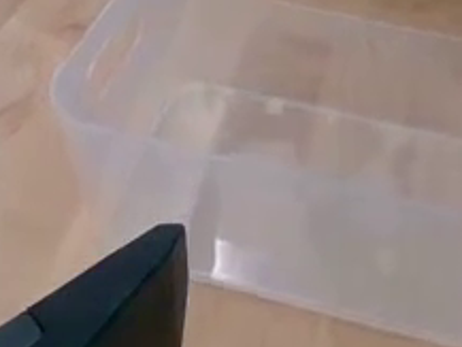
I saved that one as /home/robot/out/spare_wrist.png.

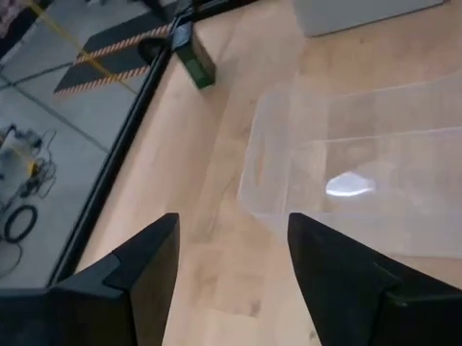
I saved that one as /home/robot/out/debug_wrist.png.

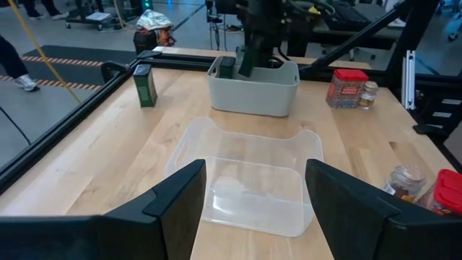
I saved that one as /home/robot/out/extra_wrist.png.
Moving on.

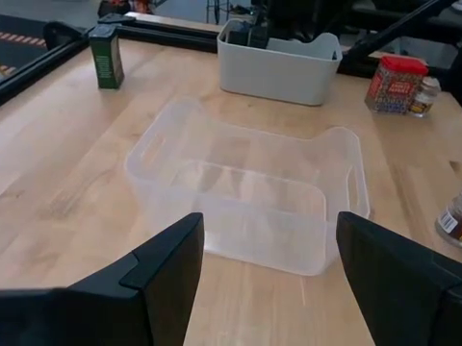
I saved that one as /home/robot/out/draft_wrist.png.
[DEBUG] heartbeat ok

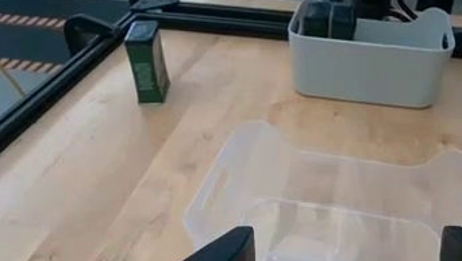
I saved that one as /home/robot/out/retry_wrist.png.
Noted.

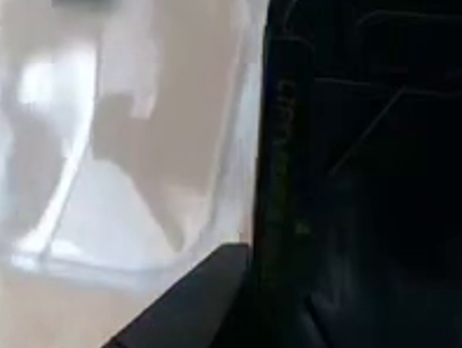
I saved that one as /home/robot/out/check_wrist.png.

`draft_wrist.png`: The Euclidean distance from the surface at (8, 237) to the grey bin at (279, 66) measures 39.9 cm.
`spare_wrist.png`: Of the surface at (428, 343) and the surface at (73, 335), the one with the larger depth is the surface at (428, 343).
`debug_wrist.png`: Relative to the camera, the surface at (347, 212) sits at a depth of 29.1 cm.
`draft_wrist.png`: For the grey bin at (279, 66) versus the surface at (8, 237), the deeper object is the grey bin at (279, 66).
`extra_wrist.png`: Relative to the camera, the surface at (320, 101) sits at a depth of 57.7 cm.
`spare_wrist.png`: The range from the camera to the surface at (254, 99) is 36.9 cm.
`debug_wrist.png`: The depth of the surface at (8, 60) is 446.6 cm.
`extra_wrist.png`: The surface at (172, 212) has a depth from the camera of 6.7 cm.
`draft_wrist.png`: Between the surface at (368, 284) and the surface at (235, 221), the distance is 18.5 cm.
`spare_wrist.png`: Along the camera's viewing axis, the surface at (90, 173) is 26.2 cm out.
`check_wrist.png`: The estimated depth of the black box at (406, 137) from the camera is 7.6 cm.
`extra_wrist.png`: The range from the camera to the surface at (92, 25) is 385.7 cm.
